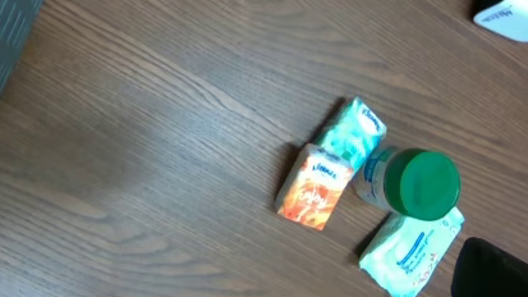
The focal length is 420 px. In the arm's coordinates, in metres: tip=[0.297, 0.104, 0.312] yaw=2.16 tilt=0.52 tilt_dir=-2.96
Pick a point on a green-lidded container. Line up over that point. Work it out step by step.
Green-lidded container: pixel (409, 181)
Where the gripper would land: (130, 156)
Gap right in the picture: about 0.248 m
Gap up in the picture: about -0.018 m
Picture right, in the arm's axes = (cos(yaw), sin(yaw)) = (cos(2.16), sin(2.16)) = (-0.556, 0.831)
Picture up, in the arm's axes = (-sin(yaw), cos(yaw)) = (-0.831, -0.556)
Move = gap right * picture right + gap up * picture up = 0.248 * (-0.556, 0.831) + (-0.018) * (-0.831, -0.556) = (-0.123, 0.216) m
Goal = tip + move = (0.297, 0.104) + (-0.123, 0.216) = (0.174, 0.320) m
Length of the move = sqrt((-0.123)^2 + 0.216^2) = 0.249 m
Lined up before the move (within 0.02 m)? 0.249 >= 0.02, so no
